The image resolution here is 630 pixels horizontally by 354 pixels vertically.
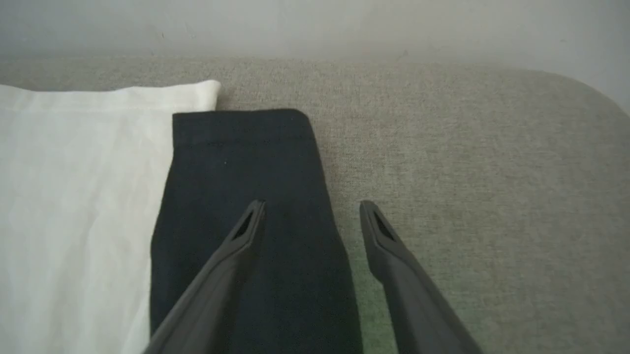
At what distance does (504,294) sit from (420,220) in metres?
0.057

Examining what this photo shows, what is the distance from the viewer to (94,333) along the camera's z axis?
107 mm

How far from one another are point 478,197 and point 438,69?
118 mm

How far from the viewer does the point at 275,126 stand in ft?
0.490

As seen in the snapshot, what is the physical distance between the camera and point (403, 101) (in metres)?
0.185

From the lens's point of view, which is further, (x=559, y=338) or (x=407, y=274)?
(x=559, y=338)

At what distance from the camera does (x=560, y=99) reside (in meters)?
0.196

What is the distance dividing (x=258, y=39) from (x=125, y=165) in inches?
7.83

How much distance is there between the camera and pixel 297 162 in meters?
0.139

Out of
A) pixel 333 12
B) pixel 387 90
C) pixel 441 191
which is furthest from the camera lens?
pixel 333 12

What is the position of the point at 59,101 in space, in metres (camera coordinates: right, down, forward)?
(-0.184, -0.055, 0.168)

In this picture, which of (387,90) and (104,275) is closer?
(104,275)

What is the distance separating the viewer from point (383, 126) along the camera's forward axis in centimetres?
17.3

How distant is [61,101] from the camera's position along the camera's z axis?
168 mm

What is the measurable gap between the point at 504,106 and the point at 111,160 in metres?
0.282

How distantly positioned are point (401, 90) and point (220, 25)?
0.661ft

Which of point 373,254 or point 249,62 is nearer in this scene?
point 373,254

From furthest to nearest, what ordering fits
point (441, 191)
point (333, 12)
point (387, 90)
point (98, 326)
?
point (333, 12) → point (387, 90) → point (441, 191) → point (98, 326)

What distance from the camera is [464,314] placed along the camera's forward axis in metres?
0.122

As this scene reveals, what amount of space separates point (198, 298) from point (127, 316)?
0.267ft

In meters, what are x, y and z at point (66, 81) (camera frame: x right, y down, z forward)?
(-0.197, -0.076, 0.185)

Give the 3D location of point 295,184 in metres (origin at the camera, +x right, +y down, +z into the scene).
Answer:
(-0.010, 0.004, 0.131)

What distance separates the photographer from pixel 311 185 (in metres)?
0.132
